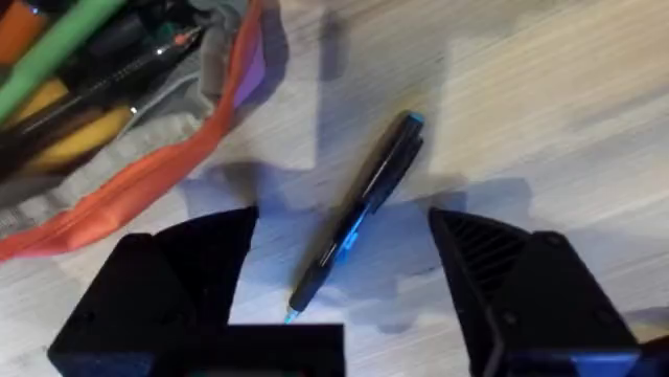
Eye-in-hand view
- farther from viewpoint the black pen located at (360, 214) vs the point at (30, 313): the point at (30, 313)
- distance camera to the point at (570, 49): 17.8 centimeters
- the point at (101, 230) depth: 13.0 centimeters
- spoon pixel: not in this picture
